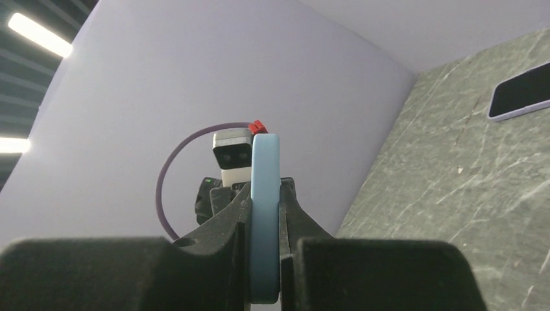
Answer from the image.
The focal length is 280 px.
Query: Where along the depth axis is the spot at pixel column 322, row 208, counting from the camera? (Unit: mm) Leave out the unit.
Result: 829
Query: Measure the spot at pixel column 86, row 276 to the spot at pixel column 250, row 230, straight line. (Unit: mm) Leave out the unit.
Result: 77
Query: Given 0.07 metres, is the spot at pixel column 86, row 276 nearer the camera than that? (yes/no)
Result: yes
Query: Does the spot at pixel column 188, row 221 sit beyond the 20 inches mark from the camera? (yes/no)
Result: yes
